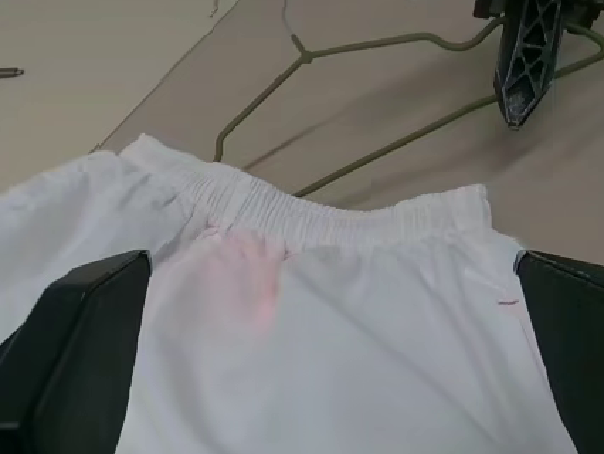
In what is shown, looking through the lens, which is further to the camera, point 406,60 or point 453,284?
point 406,60

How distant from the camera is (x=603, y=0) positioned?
0.32 metres

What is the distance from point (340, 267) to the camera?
0.27 metres

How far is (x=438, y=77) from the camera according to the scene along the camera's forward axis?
0.41 m

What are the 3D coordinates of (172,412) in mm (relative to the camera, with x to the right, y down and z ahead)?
(-54, 77, 227)

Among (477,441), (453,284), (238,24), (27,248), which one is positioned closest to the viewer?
(477,441)

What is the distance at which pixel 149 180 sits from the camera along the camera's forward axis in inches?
13.74

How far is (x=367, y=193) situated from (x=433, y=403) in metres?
0.14

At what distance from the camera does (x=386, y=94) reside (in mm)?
405

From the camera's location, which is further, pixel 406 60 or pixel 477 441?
pixel 406 60

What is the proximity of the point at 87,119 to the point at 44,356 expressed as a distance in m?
0.43

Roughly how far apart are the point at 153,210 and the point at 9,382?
273 mm

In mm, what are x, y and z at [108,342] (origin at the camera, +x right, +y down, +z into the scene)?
(-28, 17, 78)

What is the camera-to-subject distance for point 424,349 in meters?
0.23

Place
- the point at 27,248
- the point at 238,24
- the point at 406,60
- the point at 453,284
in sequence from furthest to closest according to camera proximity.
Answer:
the point at 238,24 > the point at 406,60 > the point at 27,248 > the point at 453,284

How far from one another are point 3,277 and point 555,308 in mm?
296

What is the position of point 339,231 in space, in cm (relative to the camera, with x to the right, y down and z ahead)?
(1.9, 0.2, 28.6)

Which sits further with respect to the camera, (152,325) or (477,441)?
(152,325)

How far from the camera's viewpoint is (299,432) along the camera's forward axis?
0.21 m

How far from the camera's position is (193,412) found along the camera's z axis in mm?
225

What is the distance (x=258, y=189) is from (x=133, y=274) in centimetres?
23.1

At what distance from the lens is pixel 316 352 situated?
0.24m

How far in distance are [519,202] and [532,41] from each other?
90 mm
